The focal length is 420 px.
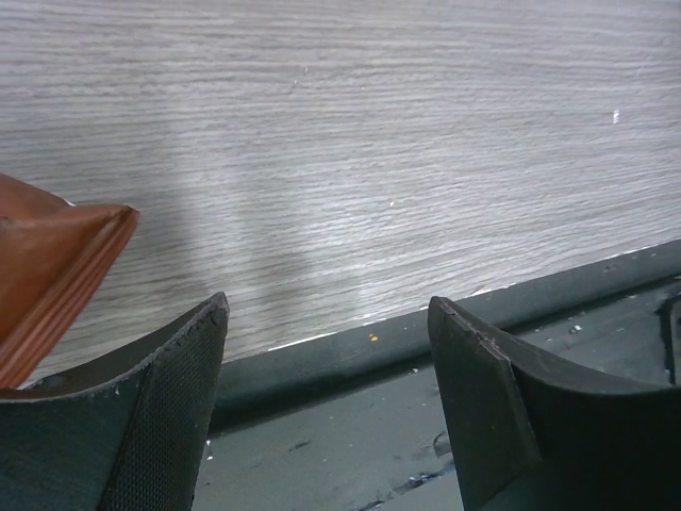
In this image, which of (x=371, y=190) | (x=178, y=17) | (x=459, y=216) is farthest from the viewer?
(x=459, y=216)

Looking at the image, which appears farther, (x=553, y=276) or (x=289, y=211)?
(x=553, y=276)

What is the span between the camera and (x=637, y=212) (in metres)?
0.299

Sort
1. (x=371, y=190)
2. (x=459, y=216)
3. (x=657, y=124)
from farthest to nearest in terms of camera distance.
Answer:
1. (x=657, y=124)
2. (x=459, y=216)
3. (x=371, y=190)

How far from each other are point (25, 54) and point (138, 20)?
42 millimetres

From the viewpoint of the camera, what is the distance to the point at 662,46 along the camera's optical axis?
307 mm

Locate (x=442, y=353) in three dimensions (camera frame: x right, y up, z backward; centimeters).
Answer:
(3.2, -3.1, -13.4)

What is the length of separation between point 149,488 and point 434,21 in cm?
23.9

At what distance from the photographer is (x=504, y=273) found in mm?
246

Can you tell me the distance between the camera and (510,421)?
85 mm

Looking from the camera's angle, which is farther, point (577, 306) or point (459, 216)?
point (577, 306)

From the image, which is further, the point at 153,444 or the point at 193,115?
the point at 193,115

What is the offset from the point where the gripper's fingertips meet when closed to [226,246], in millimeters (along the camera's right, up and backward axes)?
(-46, 23, -30)

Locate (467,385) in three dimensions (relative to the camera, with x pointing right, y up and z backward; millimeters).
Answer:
(33, -34, -110)

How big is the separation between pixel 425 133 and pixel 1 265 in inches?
7.47

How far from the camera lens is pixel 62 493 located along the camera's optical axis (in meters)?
0.061

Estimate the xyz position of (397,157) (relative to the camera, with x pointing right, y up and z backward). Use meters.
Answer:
(0.029, 0.052, -0.214)

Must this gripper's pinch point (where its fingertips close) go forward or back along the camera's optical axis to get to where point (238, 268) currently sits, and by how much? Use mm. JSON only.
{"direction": "forward", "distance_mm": 32}

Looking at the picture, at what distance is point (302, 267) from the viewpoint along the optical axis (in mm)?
194

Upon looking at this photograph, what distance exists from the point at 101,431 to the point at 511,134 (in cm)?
24.9

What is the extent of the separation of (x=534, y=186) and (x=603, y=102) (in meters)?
0.090

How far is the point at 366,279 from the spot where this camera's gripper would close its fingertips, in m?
0.061

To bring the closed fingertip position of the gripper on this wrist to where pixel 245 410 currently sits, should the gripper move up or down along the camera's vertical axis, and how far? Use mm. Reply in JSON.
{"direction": "down", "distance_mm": 52}

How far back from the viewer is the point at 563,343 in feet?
0.879

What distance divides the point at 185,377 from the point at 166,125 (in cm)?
11.0

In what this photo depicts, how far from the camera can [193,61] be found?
0.564ft

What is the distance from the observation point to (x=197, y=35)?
0.566 feet
